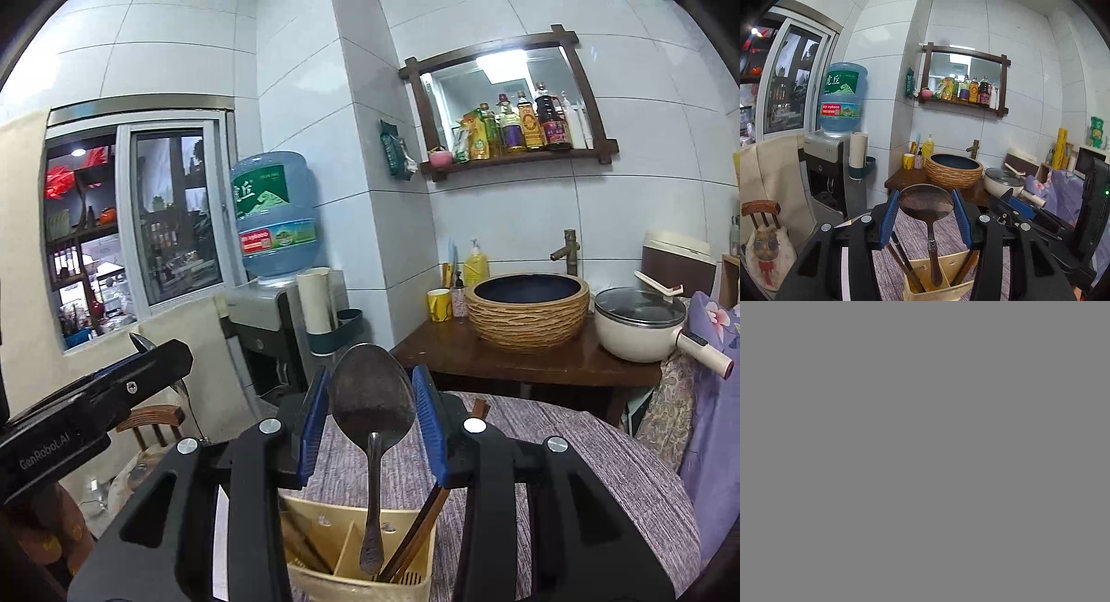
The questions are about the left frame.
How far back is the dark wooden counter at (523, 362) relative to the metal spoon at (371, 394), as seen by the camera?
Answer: 20.1 inches.
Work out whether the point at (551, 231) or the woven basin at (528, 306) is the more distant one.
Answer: The point at (551, 231).
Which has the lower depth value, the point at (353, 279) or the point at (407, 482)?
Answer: The point at (407, 482).
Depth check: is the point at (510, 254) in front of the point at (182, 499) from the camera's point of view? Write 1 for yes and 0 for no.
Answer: 0
